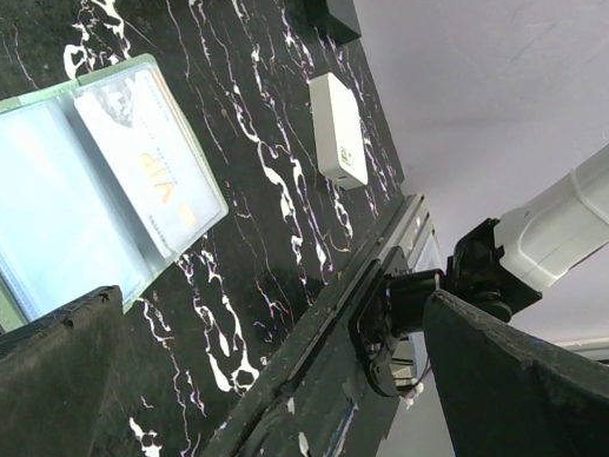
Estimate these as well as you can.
The estimated depth of pixel (302, 231) from the camera is 16.7 in.
Measured point to point, pixel (302, 231) and pixel (311, 133) are 4.4 in apart.
Seen from the camera, pixel (462, 295) lies at a depth of 18.7 in.
Between pixel (556, 24) and pixel (154, 94), the more distant from the lens is pixel (556, 24).
Seen from the camera, pixel (156, 389) lies at a depth of 9.6 in.
The depth at pixel (311, 133) is 19.1 in.
The camera sees pixel (133, 379) at a depth of 9.2 in.
